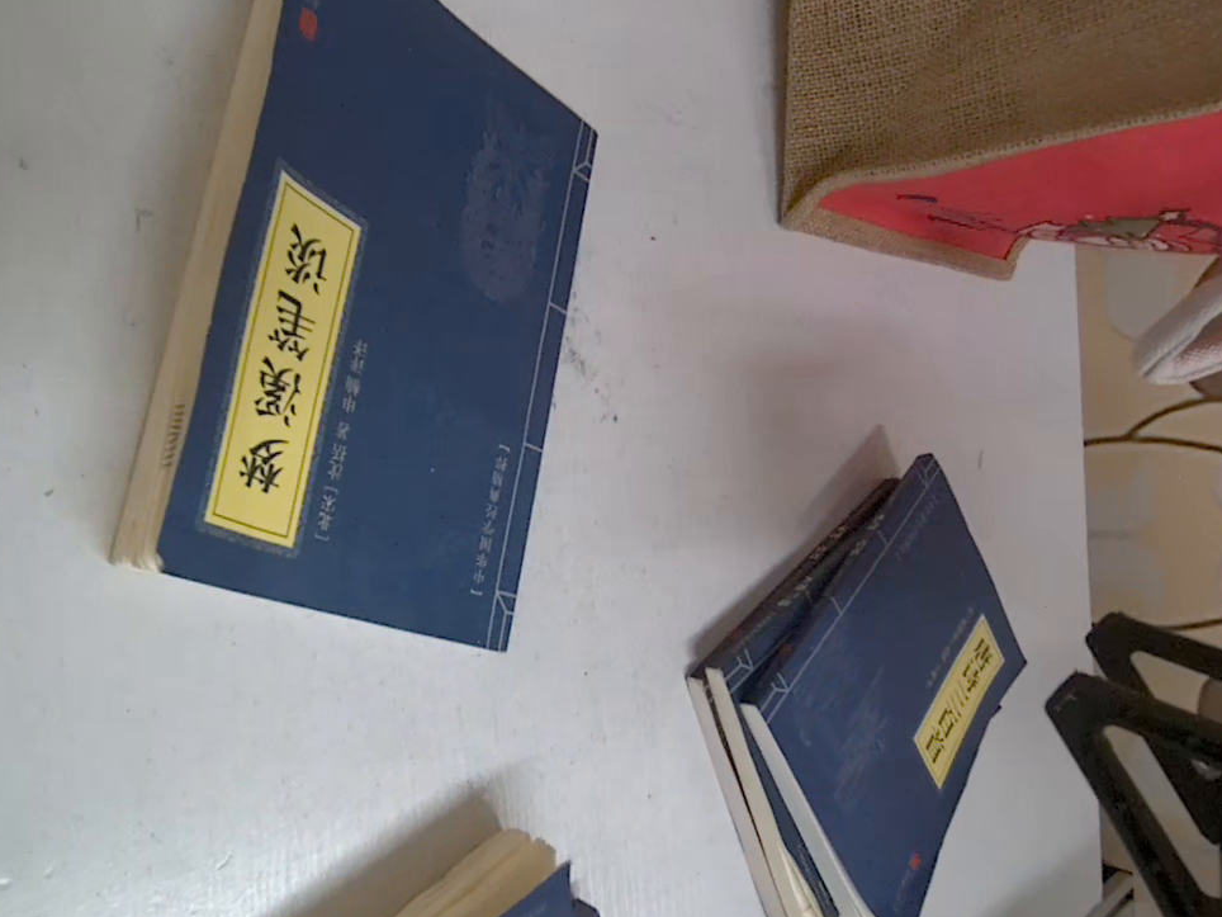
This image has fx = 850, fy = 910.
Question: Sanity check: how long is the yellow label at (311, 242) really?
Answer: 9.2 cm

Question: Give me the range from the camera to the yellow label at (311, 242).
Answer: 23.9 cm

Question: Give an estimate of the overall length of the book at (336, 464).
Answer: 18.3 cm

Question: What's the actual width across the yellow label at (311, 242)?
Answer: 2.7 cm

